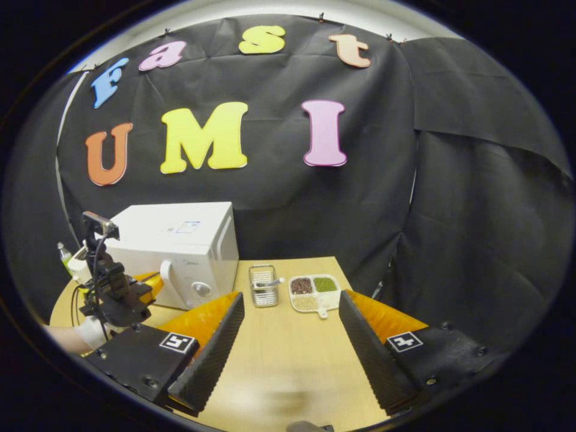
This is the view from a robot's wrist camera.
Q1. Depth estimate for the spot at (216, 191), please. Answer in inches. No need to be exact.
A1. 27 in

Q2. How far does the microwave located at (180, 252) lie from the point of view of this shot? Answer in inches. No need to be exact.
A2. 13 in

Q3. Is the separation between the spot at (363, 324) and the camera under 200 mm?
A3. yes

